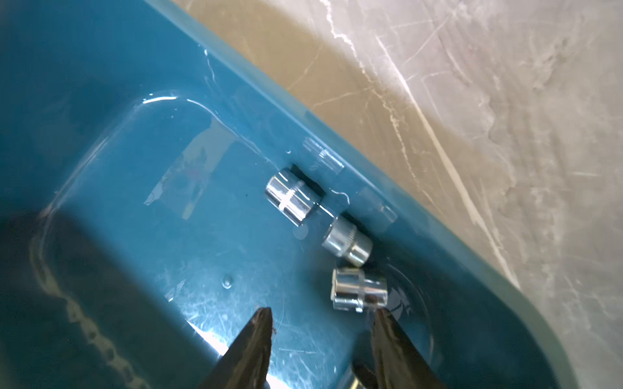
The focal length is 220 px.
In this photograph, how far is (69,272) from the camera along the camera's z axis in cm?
12.8

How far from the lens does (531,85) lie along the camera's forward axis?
0.438 feet

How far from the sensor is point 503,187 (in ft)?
0.418

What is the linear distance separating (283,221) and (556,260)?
0.510ft

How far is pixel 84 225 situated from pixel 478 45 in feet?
0.861

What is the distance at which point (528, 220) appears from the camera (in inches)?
4.93

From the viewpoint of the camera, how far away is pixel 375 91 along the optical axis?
136 millimetres

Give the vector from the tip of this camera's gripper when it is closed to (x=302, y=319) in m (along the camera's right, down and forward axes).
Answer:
(-0.008, 0.015, 0.029)

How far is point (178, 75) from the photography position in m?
0.119

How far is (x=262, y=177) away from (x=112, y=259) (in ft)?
0.325

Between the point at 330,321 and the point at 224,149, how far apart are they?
11.3 centimetres

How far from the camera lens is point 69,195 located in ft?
0.433

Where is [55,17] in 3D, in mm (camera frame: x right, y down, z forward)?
(-109, -69, 92)

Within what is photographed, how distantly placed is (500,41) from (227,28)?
17.5cm

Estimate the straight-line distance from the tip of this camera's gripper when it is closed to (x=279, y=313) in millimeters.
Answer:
38

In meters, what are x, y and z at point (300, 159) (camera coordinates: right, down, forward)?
(-0.007, -0.016, 0.105)

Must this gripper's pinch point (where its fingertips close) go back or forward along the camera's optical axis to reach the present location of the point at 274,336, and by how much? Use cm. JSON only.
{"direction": "forward", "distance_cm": 2.8}

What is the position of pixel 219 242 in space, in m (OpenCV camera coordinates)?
(-0.056, 0.026, 0.129)

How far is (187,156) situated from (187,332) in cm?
9.5

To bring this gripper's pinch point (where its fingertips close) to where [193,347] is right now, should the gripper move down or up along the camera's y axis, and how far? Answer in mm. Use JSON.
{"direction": "down", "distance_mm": 30}

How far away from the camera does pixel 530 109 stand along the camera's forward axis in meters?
0.132

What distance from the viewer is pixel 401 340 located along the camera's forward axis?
0.239 feet
